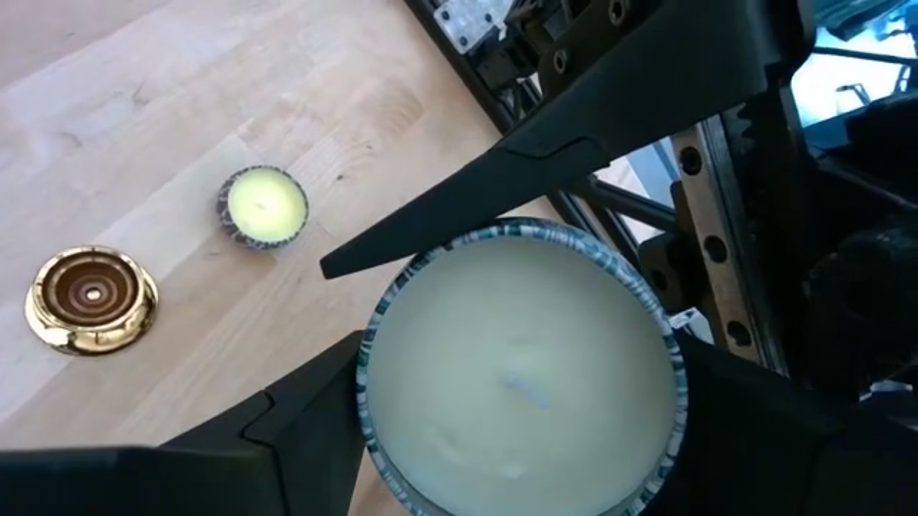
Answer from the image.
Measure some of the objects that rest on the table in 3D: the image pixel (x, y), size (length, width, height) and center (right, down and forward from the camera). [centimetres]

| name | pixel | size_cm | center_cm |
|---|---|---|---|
| small yellow candle | [260, 207] | [6.4, 6.2, 1.8] | [-15.5, -4.0, 36.9] |

